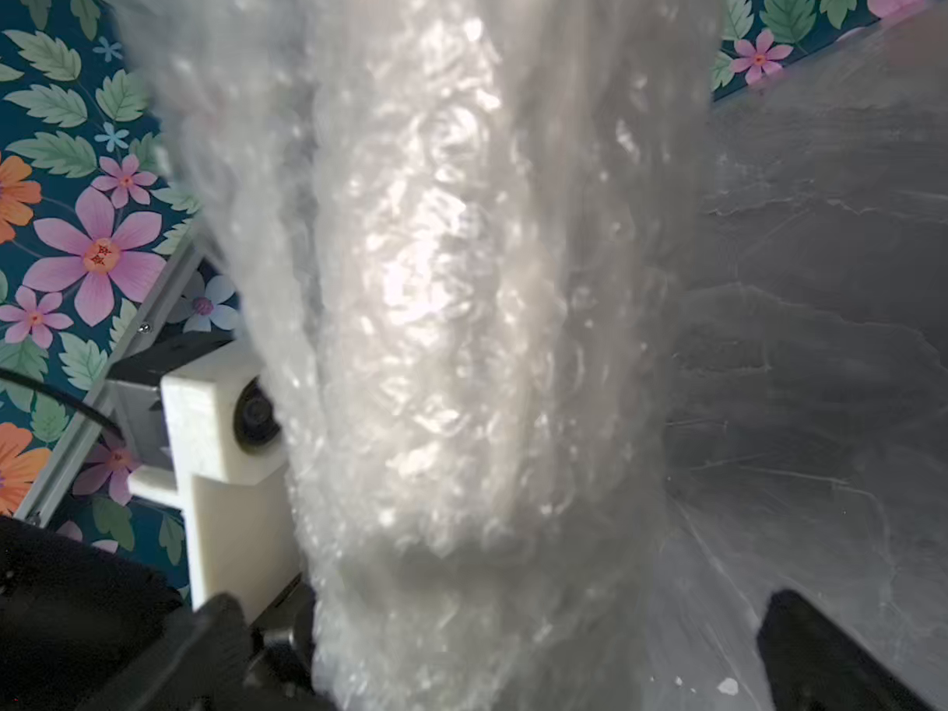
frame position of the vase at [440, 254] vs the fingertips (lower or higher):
higher
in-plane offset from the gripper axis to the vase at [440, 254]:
0.007m to the left / 0.063m up
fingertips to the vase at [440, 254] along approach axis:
0.006m
